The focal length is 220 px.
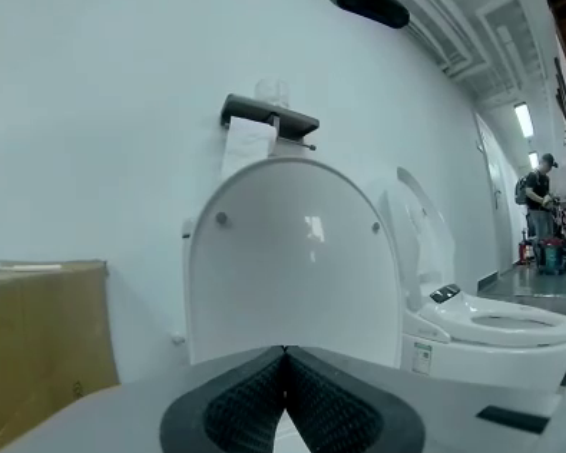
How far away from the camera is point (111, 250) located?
44.7 centimetres

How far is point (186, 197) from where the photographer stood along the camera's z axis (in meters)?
0.555

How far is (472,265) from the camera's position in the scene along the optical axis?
4.680ft

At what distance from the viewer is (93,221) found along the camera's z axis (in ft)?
1.425

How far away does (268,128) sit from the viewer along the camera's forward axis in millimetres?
578

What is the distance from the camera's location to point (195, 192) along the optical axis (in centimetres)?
56.7

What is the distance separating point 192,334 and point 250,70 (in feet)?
2.786

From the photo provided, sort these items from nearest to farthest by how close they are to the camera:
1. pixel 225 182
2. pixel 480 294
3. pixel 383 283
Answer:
pixel 225 182 < pixel 383 283 < pixel 480 294

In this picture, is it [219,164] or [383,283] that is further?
[219,164]

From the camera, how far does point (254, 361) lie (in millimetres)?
86

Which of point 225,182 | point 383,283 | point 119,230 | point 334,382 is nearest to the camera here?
point 334,382

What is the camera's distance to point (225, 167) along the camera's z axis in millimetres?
507

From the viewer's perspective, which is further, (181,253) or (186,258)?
(181,253)

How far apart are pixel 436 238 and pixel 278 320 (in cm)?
98.3

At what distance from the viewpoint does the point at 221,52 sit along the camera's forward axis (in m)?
0.661

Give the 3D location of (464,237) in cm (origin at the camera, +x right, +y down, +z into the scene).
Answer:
(141.1, 6.2, 138.9)

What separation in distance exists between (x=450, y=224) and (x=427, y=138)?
23.93 inches

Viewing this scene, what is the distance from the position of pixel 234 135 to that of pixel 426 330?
80.2 centimetres

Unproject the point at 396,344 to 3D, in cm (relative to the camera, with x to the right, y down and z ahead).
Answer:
(22.0, 22.5, 35.3)

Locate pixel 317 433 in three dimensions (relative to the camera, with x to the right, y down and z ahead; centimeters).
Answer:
(1.6, 9.2, 7.1)

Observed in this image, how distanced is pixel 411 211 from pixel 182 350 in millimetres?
1020

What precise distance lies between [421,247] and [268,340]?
83.3 cm
